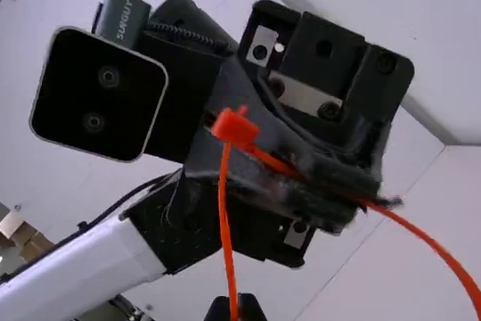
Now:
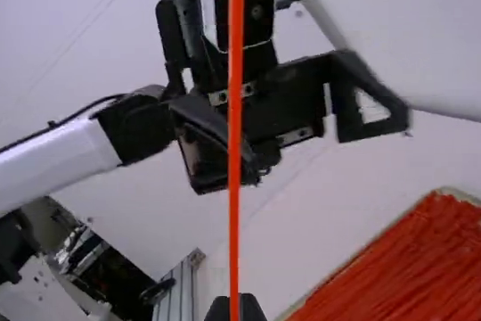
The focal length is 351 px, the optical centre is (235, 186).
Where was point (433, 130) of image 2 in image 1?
out of view
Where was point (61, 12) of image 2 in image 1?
hidden
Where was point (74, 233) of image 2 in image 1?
[133, 317]
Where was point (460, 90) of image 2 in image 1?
out of view
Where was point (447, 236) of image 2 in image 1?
out of view
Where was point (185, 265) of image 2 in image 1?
out of view
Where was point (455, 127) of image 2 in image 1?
out of view
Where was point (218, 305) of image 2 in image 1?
on the gripper
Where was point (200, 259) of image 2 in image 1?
out of view
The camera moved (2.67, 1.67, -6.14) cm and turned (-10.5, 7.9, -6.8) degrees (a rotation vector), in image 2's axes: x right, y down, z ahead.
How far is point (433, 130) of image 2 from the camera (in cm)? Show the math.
Same point in image 1: out of view, so can't triangulate
Depth by eye ~ 66.6 cm
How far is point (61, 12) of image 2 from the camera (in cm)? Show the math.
Same point in image 1: hidden, so can't triangulate
Depth by eye ~ 75.3 cm
